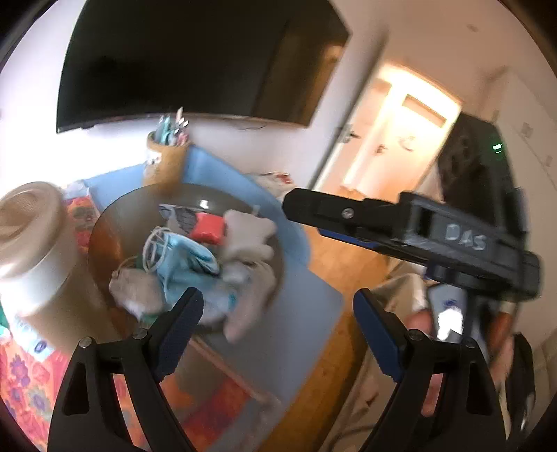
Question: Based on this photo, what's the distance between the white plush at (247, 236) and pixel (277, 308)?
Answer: Around 12.2 cm.

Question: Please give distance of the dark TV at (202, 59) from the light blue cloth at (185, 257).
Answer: approx 40.0 cm

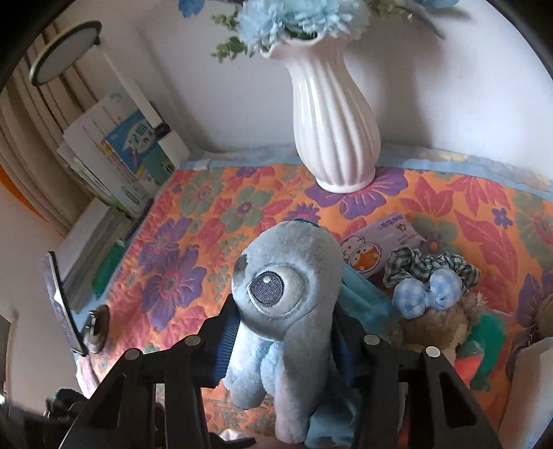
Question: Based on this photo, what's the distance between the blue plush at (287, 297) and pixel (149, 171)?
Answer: Around 47.9 cm.

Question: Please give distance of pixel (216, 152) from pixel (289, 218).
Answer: approx 32.6 cm

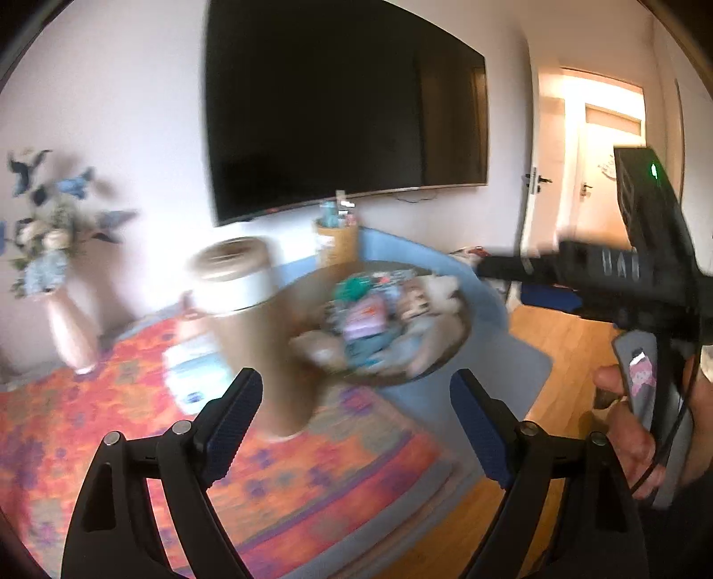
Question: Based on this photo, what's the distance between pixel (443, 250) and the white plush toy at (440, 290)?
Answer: Around 77.4 cm.

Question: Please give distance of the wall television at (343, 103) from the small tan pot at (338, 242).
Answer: approx 29.9 cm

